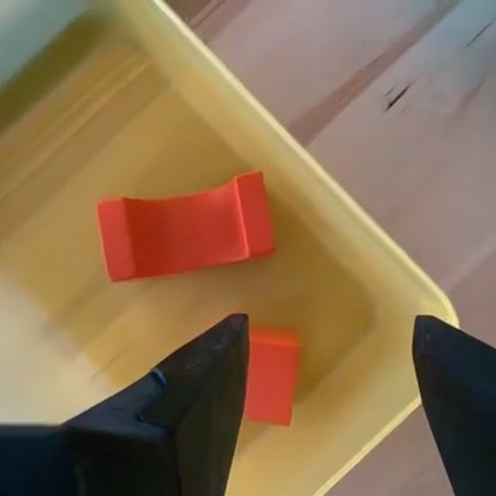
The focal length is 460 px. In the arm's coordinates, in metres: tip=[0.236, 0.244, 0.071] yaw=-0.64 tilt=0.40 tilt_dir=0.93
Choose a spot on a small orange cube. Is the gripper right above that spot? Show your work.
Small orange cube: at (273, 368)
Going straight down, the gripper lands at: (322, 314)
Gap right in the image ~ -0.019 m
Gap up in the image ~ -0.017 m
Image right, in the arm's axes = (cos(yaw), sin(yaw)) = (cos(-0.64), sin(-0.64)) = (0.802, -0.597)
Image up, in the arm's axes = (-sin(yaw), cos(yaw)) = (0.597, 0.802)
Move = gap right * image right + gap up * image up = -0.019 * (0.802, -0.597) + (-0.017) * (0.597, 0.802) = (-0.025, -0.002) m
Target = tip + move = (0.236, 0.244) + (-0.025, -0.002) = (0.211, 0.242) m
Length of the move = sqrt((-0.025)**2 + (-0.002)**2) = 0.025 m
Lined up (within 0.02 m)? 0.025 >= 0.02, so no
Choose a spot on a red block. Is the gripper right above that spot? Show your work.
Red block: at (182, 233)
Going straight down, the gripper lands at: (322, 314)
Gap right in the image ~ -0.052 m
Gap up in the image ~ 0.031 m
Image right, in the arm's axes = (cos(yaw), sin(yaw)) = (cos(-0.64), sin(-0.64)) = (0.802, -0.597)
Image up, in the arm's axes = (-sin(yaw), cos(yaw)) = (0.597, 0.802)
Move = gap right * image right + gap up * image up = -0.052 * (0.802, -0.597) + 0.031 * (0.597, 0.802) = (-0.023, 0.056) m
Target = tip + move = (0.236, 0.244) + (-0.023, 0.056) = (0.213, 0.300) m
Length of the move = sqrt((-0.023)**2 + 0.056**2) = 0.061 m
Lined up (within 0.02 m)? 0.061 >= 0.02, so no
